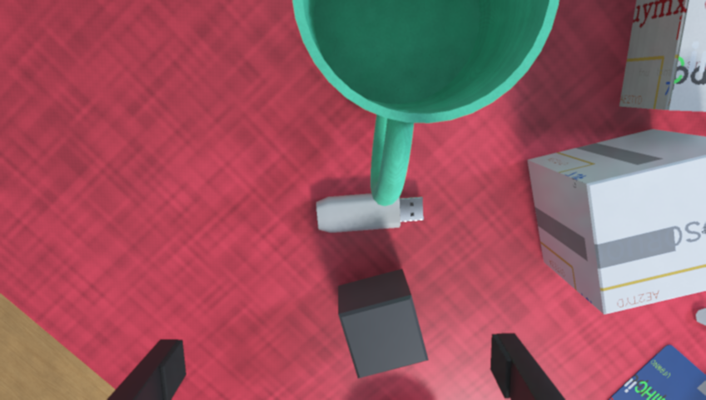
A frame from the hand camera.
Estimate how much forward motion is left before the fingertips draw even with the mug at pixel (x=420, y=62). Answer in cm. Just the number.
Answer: 10.3
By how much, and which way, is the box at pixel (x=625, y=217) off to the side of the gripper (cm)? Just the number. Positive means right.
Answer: 11.1
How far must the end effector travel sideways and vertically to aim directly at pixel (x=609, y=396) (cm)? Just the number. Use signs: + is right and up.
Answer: (15.2, -9.2)
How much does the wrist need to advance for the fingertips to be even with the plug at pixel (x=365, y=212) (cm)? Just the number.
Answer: 9.9
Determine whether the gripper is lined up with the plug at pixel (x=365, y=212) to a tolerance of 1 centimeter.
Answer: no
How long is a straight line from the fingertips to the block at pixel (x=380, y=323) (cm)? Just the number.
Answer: 8.1
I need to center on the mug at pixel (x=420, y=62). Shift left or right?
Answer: right
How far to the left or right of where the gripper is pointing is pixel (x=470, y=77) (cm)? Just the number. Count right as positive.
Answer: 5.4
